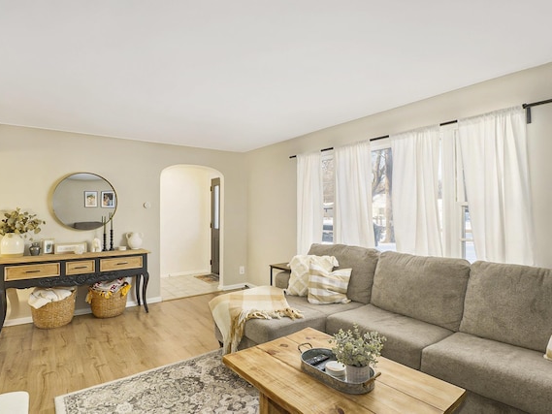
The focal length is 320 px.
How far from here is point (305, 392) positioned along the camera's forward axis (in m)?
1.58

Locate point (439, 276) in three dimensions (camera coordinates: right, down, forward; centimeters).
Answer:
(136, 58, 266)

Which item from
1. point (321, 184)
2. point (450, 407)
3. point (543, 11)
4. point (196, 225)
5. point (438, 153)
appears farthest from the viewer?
point (196, 225)

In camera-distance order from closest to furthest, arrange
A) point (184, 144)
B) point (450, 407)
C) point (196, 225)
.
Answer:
point (450, 407) < point (184, 144) < point (196, 225)

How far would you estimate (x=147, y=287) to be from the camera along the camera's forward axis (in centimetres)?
473

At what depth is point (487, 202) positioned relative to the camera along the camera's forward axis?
104 inches

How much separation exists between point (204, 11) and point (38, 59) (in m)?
1.36

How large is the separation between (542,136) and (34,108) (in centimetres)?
452

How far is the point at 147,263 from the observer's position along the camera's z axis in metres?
4.70

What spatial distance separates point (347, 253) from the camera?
11.4ft

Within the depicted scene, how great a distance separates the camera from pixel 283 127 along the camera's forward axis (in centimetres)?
405

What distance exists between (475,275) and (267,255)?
3.21 metres

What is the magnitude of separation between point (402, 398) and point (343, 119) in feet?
9.77

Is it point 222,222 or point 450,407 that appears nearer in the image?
point 450,407

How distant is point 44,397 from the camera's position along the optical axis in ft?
7.64

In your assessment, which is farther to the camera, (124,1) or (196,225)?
(196,225)

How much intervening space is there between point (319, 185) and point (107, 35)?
113 inches

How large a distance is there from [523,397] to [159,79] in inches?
123

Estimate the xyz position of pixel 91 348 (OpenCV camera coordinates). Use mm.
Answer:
(-1825, 1402, 3153)

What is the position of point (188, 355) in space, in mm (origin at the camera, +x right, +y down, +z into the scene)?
(-829, 1409, 3032)

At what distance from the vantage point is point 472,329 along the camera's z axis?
2.37 m

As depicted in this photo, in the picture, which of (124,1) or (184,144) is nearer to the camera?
(124,1)

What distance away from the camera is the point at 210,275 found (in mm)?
6712
